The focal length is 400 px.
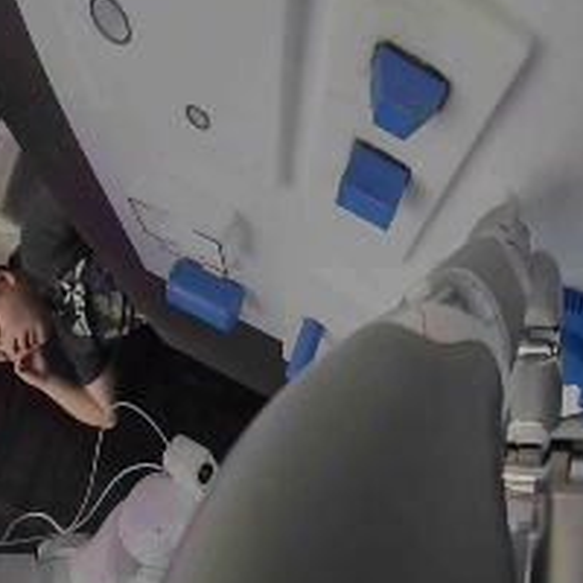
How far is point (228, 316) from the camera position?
33.0cm

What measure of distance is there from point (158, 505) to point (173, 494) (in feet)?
0.06

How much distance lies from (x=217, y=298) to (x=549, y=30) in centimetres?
28.0

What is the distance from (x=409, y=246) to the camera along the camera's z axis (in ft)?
0.57

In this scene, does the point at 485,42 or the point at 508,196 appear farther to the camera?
the point at 508,196

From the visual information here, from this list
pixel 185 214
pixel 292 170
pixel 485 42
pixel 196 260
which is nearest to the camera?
pixel 485 42

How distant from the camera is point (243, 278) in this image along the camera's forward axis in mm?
326

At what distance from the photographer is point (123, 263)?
0.48 metres

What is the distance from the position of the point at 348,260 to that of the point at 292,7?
0.12 m

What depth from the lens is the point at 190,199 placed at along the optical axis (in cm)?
24.1

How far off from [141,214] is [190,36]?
0.440ft

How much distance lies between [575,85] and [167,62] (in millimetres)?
150

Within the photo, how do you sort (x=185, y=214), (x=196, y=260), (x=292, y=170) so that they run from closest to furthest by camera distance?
(x=292, y=170)
(x=185, y=214)
(x=196, y=260)

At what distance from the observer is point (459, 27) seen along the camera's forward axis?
0.299 feet

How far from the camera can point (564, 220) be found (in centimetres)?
12.2

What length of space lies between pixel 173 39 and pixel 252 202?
9.1cm

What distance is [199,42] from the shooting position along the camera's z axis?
14.4 cm

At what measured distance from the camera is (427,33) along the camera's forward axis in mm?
98

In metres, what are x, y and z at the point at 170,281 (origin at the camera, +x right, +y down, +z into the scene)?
(-0.101, -0.009, 0.334)

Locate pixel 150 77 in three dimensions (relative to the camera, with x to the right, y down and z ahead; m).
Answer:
(-0.066, -0.077, 0.172)

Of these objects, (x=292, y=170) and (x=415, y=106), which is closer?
(x=415, y=106)

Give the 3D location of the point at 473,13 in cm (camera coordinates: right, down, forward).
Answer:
(4.1, -5.9, 8.7)

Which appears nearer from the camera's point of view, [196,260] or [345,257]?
[345,257]
